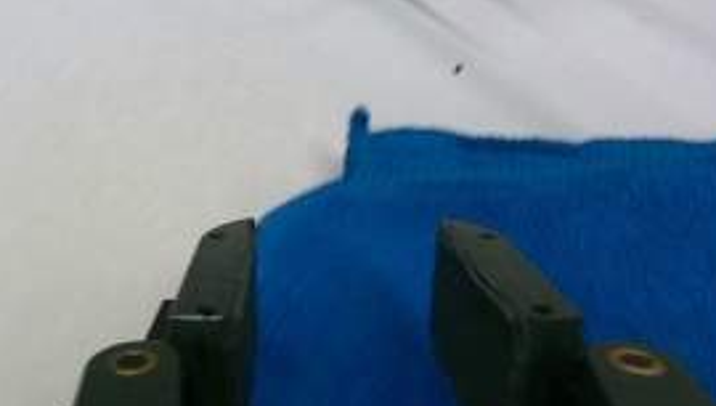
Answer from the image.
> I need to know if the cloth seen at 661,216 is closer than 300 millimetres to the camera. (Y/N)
Y
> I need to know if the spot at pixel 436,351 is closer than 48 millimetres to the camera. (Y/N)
N
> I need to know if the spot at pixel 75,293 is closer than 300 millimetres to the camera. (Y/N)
Y
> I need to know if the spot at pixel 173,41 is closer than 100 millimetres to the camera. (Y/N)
N
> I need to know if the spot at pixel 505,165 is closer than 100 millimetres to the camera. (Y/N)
N
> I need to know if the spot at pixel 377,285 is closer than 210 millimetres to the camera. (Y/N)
Y
